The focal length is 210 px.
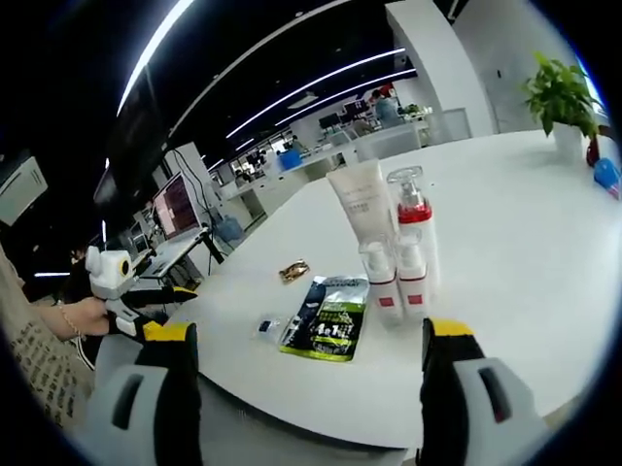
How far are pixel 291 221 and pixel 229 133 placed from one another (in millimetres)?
4986

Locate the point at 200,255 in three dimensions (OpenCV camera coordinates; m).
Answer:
(-1.239, 0.265, 2.103)

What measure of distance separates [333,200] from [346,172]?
1.811 feet

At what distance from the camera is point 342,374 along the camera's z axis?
19.0cm

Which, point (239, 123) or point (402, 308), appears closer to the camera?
point (402, 308)

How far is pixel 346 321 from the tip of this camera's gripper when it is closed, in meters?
0.15

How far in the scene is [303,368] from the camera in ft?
0.71

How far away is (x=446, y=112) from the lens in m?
1.29

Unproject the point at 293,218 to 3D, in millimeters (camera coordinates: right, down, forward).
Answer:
(-60, -52, 769)

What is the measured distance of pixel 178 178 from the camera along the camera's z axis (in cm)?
61.5

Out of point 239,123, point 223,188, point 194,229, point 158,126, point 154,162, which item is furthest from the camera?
point 239,123

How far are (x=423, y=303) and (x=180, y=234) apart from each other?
2.812 ft

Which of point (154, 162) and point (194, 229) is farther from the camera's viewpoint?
point (194, 229)

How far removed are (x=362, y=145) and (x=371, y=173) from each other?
1178 mm

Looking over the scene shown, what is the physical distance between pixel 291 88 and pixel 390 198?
4.73m

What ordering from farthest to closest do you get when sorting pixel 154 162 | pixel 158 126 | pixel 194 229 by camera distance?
1. pixel 194 229
2. pixel 154 162
3. pixel 158 126

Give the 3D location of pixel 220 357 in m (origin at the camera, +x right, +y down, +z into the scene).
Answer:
(-0.154, 0.217, 0.282)

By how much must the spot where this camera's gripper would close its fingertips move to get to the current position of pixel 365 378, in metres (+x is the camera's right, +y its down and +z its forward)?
(0.050, 0.101, 0.045)

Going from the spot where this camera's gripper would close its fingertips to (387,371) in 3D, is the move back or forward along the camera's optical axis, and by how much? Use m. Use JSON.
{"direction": "forward", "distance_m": 0.041}

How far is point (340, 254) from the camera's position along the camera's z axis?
1.369 ft

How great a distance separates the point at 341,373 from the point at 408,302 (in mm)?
111

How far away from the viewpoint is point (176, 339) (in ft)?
0.23

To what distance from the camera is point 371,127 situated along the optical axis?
3.67 m

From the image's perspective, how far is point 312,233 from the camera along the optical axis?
57.5 cm

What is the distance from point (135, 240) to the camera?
3.810 ft

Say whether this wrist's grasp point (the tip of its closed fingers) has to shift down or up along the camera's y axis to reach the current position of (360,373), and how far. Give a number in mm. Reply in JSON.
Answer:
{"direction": "down", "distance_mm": 100}

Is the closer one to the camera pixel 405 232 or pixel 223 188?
pixel 405 232
